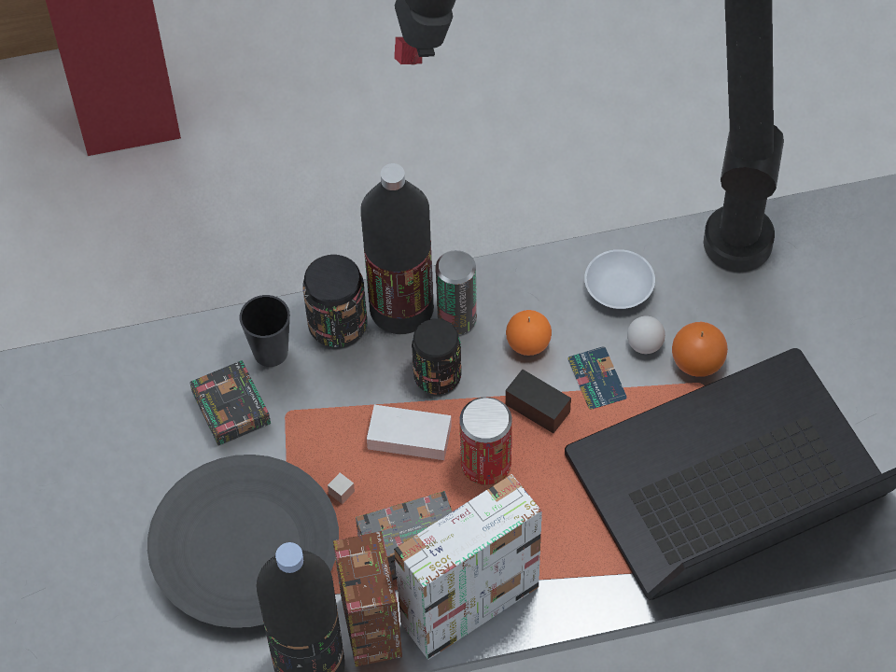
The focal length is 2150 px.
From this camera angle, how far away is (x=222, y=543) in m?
2.75

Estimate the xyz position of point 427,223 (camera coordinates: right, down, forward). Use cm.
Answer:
(-2.6, -14.3, 273.8)

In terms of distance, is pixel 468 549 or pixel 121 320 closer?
pixel 468 549

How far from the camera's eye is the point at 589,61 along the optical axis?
4.24 metres

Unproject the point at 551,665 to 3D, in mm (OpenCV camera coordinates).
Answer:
(171, 548, 3572)

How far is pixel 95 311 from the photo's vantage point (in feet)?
12.97

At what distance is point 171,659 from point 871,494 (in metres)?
0.89

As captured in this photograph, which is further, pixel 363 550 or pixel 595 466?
pixel 595 466

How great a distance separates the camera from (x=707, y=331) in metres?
2.83

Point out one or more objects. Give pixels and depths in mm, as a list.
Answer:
- cube (341, 488): 2762 mm
- bowl (620, 279): 2946 mm

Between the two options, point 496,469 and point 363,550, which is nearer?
point 363,550

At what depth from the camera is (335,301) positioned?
2804mm

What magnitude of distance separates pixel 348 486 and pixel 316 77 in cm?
163.0

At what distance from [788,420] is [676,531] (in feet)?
0.73

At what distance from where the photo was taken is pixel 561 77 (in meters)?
4.22

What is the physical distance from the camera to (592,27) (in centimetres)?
428.0

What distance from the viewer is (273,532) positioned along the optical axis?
2.75m

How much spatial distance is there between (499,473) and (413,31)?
574mm
